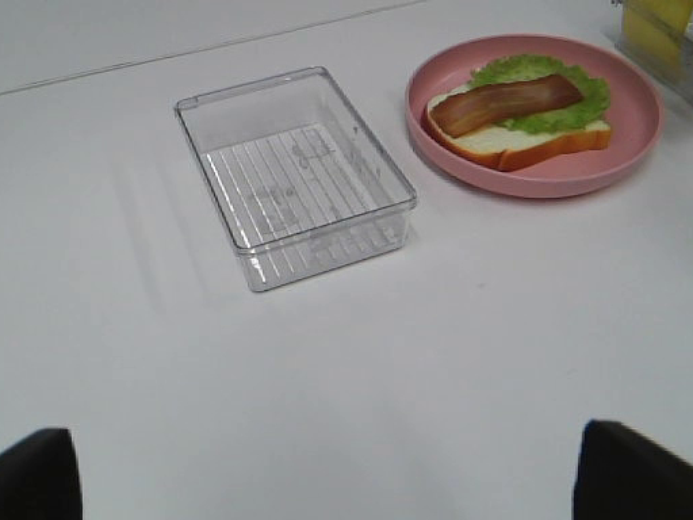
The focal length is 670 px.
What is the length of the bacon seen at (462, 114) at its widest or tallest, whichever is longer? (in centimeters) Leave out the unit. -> 12.6
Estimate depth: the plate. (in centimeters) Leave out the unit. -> 53.9
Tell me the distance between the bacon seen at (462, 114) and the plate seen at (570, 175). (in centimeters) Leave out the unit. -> 10.0
